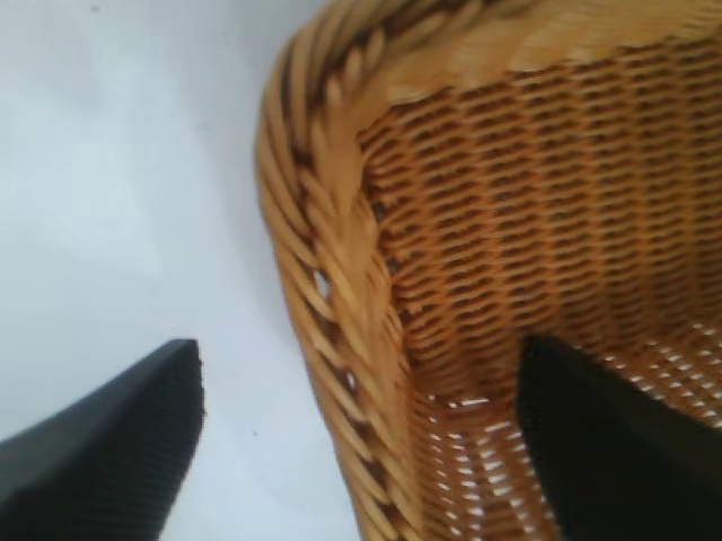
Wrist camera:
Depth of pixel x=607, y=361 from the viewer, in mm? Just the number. 244
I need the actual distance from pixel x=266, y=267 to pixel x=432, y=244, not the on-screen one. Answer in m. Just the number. 0.060
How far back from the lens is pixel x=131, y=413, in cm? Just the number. 9.0
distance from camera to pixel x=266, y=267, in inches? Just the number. 7.8
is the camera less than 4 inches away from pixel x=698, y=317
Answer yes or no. No
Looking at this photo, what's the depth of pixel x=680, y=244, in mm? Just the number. 238
